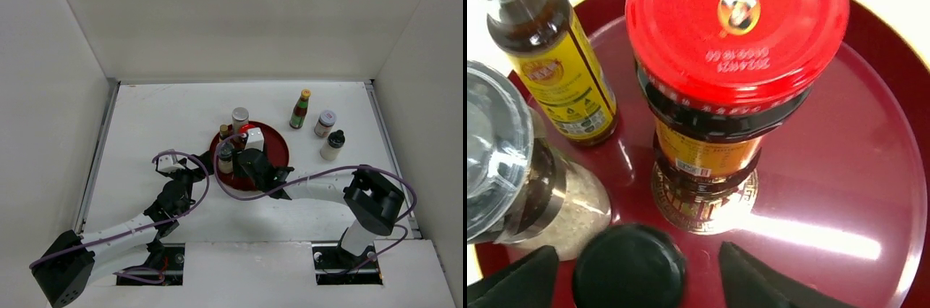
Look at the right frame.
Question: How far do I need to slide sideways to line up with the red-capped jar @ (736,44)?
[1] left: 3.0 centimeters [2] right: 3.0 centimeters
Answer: [2]

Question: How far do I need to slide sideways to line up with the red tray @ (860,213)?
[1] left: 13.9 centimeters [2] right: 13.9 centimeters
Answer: [2]

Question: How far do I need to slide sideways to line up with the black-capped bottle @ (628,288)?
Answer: Left: 0.2 centimeters

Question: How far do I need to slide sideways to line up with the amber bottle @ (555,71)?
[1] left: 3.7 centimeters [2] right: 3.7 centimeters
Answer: [1]

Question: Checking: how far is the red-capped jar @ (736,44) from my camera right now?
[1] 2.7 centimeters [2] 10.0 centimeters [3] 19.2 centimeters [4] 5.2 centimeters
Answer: [2]

